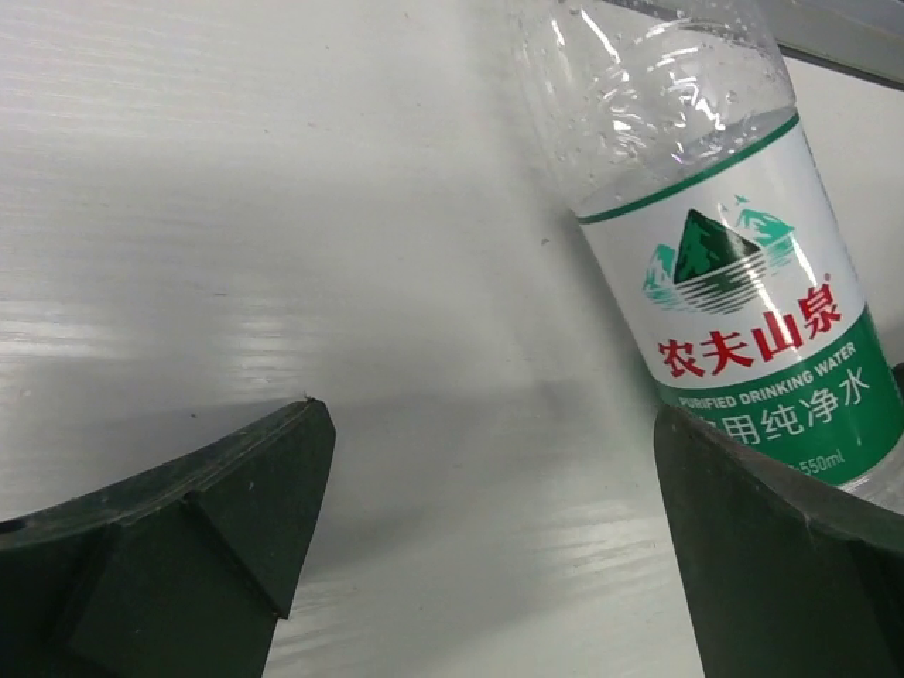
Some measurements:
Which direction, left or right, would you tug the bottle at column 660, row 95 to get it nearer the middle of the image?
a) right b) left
b)
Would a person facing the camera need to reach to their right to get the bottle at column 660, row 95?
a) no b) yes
a)
